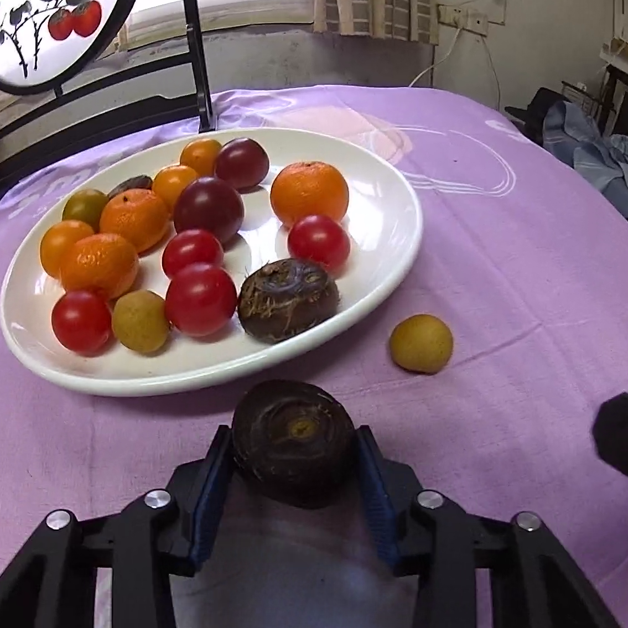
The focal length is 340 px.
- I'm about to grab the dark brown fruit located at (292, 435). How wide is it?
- 41 mm.
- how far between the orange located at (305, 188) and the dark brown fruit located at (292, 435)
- 129 mm.
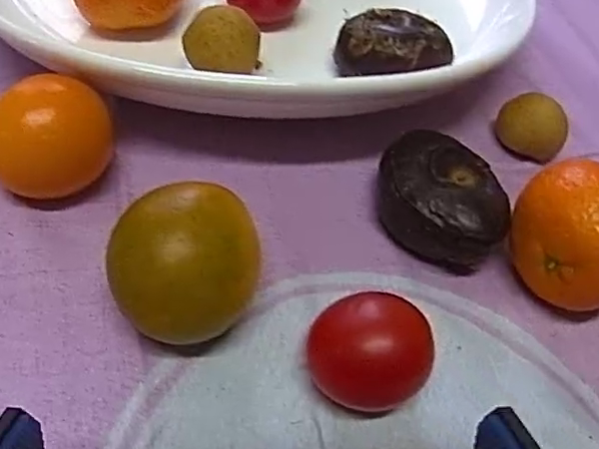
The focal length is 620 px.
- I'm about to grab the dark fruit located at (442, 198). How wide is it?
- 44 mm.
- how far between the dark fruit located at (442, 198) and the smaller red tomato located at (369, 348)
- 56 mm.
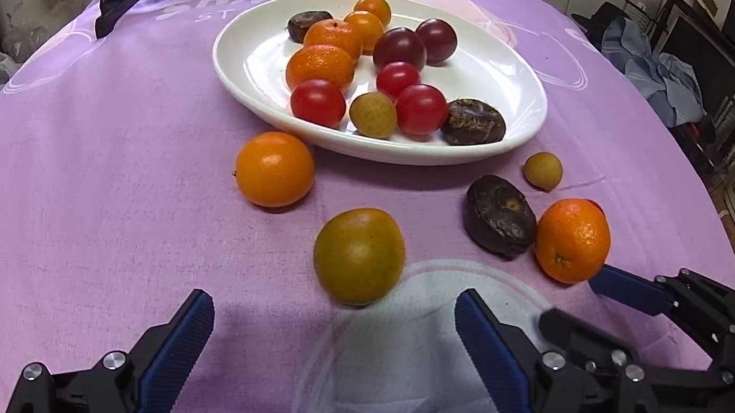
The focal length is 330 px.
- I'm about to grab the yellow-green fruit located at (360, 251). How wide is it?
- 36 mm.
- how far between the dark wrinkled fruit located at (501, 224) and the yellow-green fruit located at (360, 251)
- 77 mm.
